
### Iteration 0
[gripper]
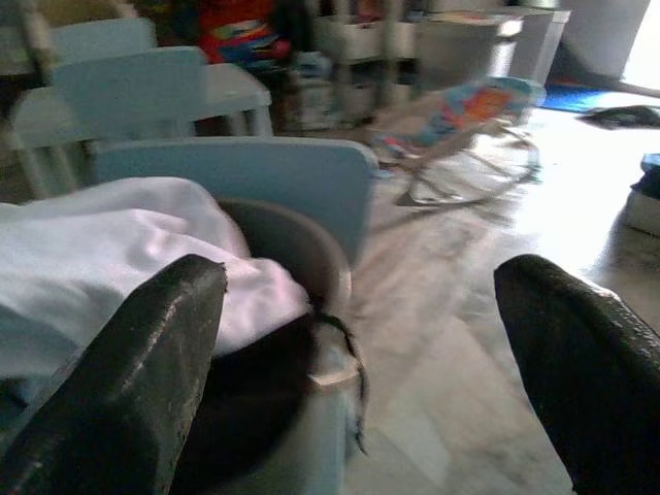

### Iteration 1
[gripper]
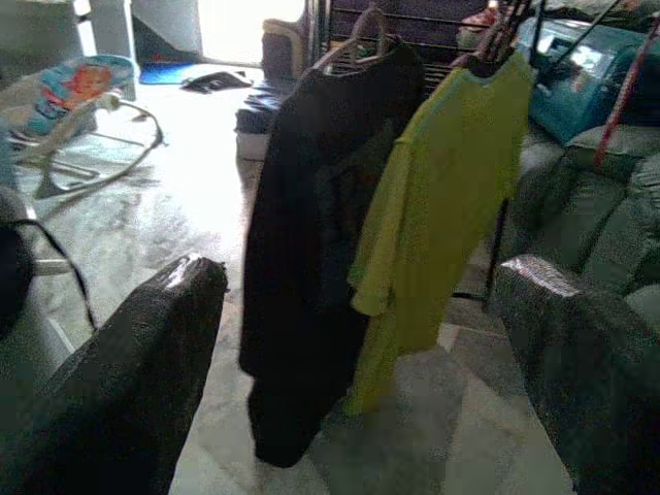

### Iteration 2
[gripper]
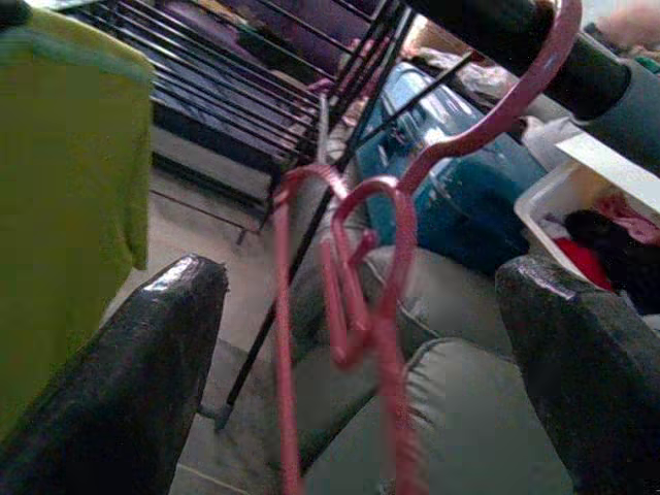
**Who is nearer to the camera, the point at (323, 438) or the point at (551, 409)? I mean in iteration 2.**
point at (551, 409)

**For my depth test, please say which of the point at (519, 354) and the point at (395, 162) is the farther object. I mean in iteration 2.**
point at (395, 162)

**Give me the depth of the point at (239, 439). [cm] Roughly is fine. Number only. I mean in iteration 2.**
84

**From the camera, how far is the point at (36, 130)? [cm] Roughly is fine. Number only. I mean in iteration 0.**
105

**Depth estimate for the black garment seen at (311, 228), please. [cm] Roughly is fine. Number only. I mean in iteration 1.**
50

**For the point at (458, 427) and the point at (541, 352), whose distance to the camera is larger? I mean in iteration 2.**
point at (458, 427)

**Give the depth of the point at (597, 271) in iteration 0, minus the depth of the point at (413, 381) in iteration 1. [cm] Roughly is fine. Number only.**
24

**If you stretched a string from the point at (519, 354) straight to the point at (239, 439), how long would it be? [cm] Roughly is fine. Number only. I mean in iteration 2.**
86

